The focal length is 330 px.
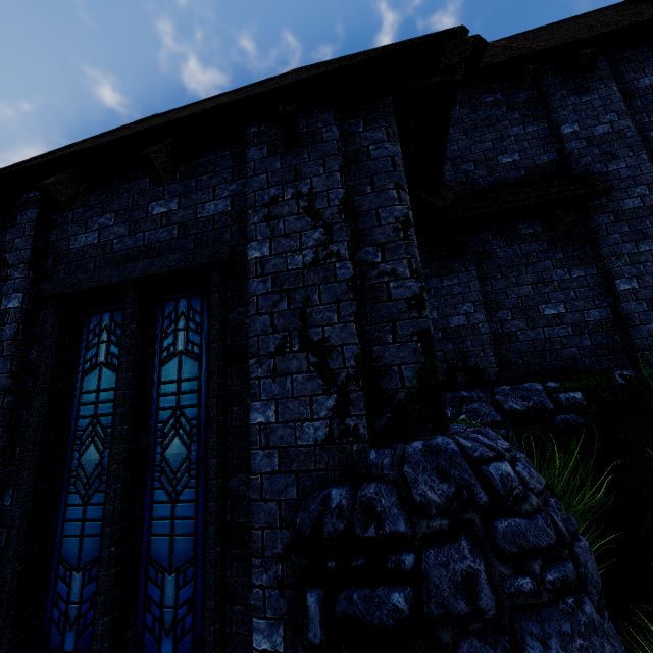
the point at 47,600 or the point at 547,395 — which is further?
the point at 547,395

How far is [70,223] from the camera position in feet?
13.5

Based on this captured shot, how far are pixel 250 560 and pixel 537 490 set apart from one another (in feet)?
7.11

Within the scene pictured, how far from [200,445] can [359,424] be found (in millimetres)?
1605

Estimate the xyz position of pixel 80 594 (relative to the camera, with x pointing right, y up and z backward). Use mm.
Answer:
(-2254, -2450, -2986)

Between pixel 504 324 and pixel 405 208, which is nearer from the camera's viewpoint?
pixel 405 208

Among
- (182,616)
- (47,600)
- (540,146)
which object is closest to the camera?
(182,616)

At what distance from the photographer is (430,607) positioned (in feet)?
5.98

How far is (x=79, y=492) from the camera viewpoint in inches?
128

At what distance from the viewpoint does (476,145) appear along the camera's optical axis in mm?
6328

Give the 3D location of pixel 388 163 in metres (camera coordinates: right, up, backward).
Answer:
(0.60, 1.59, -3.20)

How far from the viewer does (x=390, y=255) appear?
295cm

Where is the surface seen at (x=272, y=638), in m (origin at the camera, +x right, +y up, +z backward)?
(-0.37, -2.13, -2.23)

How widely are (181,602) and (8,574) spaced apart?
5.45 feet

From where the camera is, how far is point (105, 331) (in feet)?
12.1

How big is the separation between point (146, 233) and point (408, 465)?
12.0 feet

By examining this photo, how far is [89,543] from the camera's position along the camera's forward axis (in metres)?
3.09

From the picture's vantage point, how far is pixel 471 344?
17.2 feet

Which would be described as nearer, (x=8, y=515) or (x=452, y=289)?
(x=8, y=515)

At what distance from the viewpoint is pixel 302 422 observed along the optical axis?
256 cm

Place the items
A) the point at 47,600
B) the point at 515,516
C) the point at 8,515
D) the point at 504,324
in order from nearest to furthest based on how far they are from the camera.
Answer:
the point at 515,516, the point at 47,600, the point at 8,515, the point at 504,324

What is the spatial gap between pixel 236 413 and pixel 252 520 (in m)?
0.87

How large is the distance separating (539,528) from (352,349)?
1579mm
